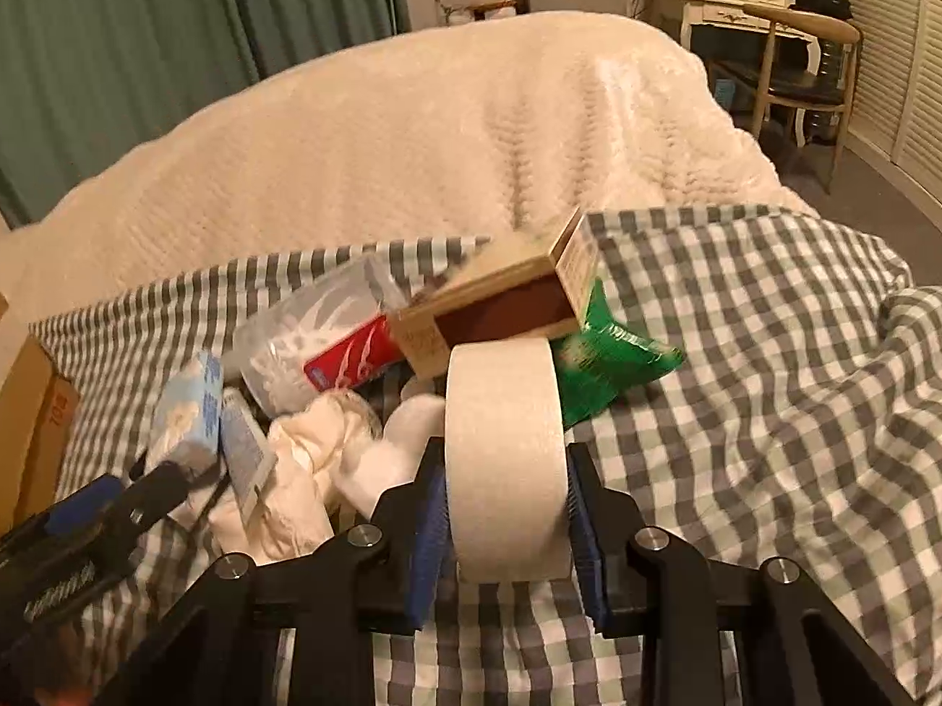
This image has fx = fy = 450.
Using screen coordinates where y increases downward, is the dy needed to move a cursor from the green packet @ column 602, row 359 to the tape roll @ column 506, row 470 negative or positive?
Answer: Positive
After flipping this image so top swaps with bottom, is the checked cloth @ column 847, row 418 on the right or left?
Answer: Right
